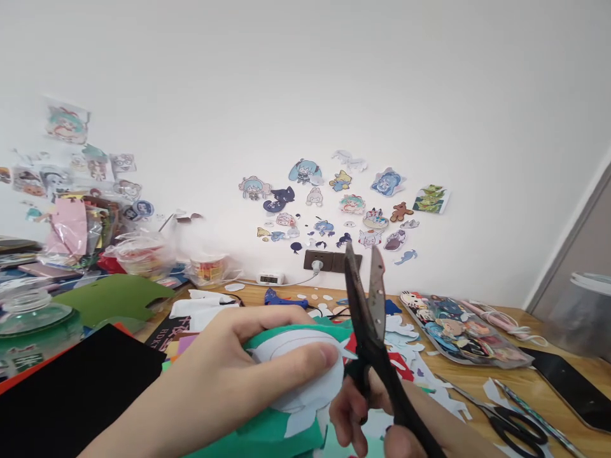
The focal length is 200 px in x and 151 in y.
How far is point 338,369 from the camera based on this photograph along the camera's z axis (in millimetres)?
111

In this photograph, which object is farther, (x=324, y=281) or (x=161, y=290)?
(x=324, y=281)

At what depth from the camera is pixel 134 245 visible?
1.685 ft

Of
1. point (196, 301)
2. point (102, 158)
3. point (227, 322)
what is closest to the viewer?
point (227, 322)

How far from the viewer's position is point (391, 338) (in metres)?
0.430

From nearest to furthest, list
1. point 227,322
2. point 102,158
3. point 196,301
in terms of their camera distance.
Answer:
1. point 227,322
2. point 196,301
3. point 102,158

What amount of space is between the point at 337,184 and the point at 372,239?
23.2 centimetres

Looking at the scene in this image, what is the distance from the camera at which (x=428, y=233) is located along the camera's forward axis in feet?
1.823

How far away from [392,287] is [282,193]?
51.0 cm

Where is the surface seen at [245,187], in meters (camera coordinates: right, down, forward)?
(-0.164, -0.153, 0.576)

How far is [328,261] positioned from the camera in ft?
2.016

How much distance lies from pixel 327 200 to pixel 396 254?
29.9cm

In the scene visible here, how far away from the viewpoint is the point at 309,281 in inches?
25.64

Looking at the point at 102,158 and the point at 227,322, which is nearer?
the point at 227,322

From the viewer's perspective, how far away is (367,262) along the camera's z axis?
619 mm

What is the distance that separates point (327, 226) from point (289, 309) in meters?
0.471

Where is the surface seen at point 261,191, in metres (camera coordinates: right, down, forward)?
(-0.121, -0.143, 0.576)

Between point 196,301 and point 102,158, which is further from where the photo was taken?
point 102,158

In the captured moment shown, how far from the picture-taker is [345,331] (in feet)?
0.407

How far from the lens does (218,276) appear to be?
599 mm

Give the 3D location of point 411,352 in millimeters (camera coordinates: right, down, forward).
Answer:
(215, 333, 390)

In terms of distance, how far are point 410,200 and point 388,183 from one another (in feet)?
0.285

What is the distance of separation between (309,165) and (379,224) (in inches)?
11.35
